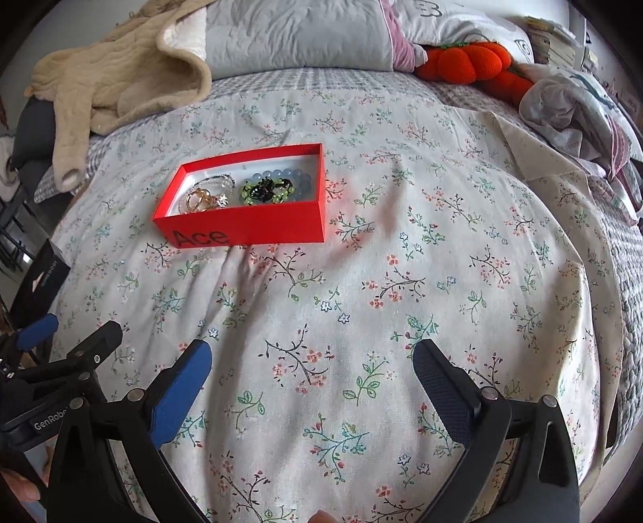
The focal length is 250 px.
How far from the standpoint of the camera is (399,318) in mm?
198

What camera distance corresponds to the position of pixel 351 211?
262 mm

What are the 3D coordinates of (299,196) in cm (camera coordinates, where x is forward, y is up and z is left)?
(22.3, 7.0, 1.4)

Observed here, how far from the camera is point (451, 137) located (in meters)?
0.356

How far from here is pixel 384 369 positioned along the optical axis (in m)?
0.176

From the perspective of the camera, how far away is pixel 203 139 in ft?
1.388

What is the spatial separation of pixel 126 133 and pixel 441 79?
0.943 meters

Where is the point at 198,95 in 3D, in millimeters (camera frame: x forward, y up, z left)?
(416, 405, 267)

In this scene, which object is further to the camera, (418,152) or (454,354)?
(418,152)

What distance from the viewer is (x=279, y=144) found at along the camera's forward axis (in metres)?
0.365

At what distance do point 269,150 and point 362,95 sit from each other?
28.9 centimetres

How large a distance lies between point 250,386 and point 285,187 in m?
0.182

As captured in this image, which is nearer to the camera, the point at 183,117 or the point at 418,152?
the point at 418,152

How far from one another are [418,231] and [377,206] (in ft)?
0.182

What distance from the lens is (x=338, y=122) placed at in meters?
0.393

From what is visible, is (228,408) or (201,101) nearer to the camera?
(228,408)

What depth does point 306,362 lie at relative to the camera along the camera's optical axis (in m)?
0.183
